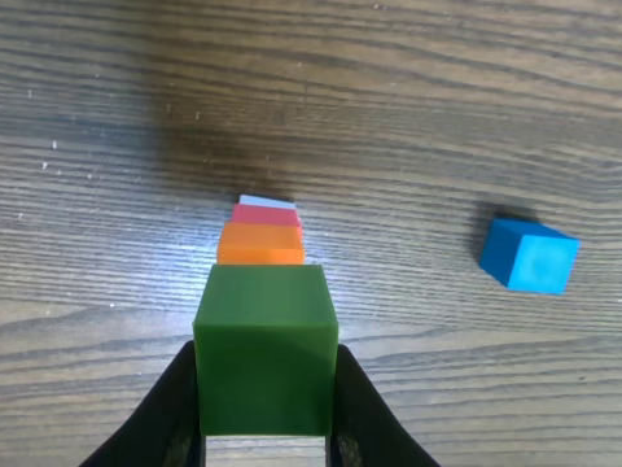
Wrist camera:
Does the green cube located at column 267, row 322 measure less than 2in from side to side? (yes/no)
yes

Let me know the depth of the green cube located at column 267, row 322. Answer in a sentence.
The green cube located at column 267, row 322 sits 7.8cm from the camera.

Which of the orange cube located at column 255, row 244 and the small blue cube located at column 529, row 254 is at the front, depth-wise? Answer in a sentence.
In the comparison between the orange cube located at column 255, row 244 and the small blue cube located at column 529, row 254, the closer to the camera is the orange cube.

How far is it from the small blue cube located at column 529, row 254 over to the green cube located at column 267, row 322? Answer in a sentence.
The distance separating the small blue cube located at column 529, row 254 and the green cube located at column 267, row 322 is roughly 15.5cm.

